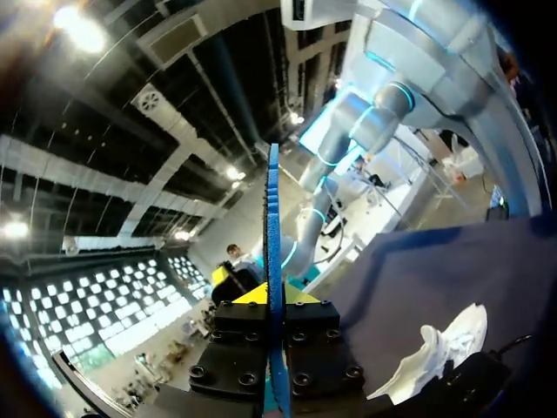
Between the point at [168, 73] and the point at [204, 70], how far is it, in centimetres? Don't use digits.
eighty centimetres

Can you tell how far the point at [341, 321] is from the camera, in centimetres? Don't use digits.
sixty-one centimetres

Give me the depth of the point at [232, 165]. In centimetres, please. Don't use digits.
six hundred seventeen centimetres

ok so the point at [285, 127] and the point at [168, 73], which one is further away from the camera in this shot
the point at [285, 127]

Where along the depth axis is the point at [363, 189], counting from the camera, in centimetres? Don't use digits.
three hundred eighty-six centimetres

